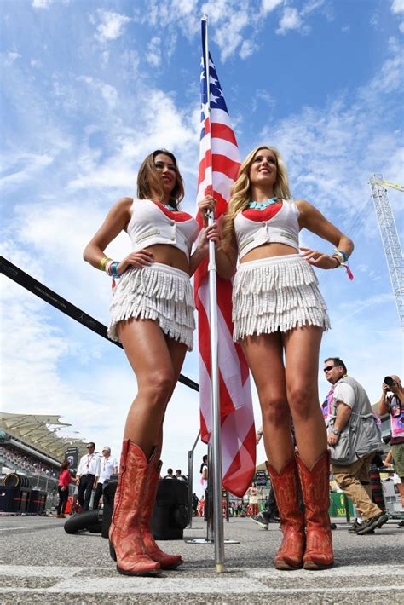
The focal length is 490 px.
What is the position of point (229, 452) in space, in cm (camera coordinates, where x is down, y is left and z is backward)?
(93, -17, -303)

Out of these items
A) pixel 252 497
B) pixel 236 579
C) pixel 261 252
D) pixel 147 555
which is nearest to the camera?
pixel 236 579

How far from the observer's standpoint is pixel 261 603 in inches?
42.5

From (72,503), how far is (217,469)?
16115mm

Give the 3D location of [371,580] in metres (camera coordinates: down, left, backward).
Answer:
(0.77, -0.47, -1.36)

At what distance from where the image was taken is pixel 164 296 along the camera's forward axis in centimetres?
215

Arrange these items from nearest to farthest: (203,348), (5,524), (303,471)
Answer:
1. (303,471)
2. (203,348)
3. (5,524)

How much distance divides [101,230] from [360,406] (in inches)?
141

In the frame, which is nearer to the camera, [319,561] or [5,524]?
[319,561]

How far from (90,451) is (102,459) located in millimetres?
435

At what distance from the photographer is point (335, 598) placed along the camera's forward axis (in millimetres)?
1105

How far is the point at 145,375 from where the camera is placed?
197cm

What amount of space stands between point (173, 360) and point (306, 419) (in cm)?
63

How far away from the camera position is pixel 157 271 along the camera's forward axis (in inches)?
87.0

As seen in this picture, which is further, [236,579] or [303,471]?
[303,471]

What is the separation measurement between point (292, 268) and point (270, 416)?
0.68 m

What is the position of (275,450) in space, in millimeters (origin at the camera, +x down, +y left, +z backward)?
(632, -315, -2102)

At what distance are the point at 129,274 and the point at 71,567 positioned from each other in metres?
1.19

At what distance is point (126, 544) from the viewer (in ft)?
5.50

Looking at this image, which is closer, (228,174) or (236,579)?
(236,579)

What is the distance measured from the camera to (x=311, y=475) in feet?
6.50

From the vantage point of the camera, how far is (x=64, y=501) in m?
12.4

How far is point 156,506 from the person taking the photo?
4.01 m
